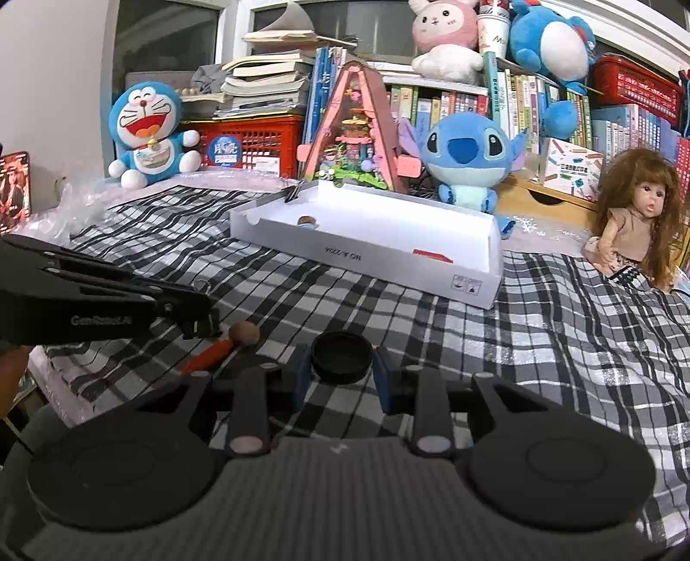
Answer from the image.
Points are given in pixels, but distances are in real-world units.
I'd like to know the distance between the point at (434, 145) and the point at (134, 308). 46.2 cm
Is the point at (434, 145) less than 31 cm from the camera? No
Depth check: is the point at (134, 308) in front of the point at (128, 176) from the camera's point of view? Yes
